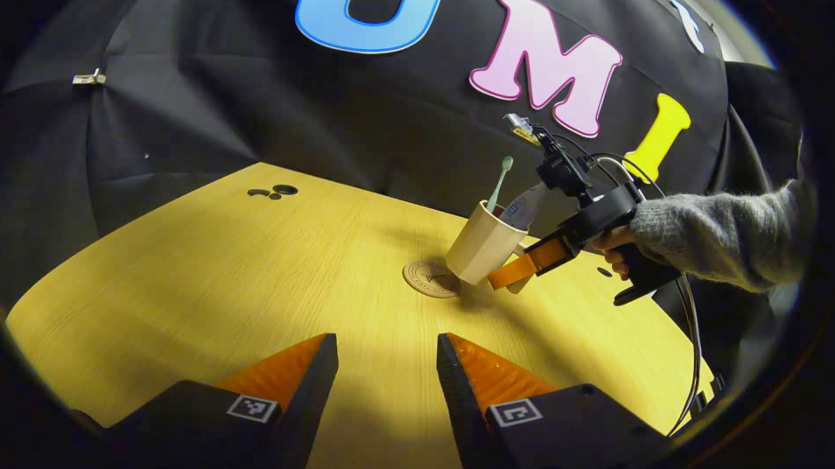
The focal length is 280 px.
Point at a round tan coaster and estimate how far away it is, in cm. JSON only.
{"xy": [431, 278], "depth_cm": 39.9}
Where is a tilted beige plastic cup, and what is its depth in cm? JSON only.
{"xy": [483, 244], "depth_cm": 33.3}
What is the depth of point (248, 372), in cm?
9.2
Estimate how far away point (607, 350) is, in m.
0.303
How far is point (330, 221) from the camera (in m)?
0.486
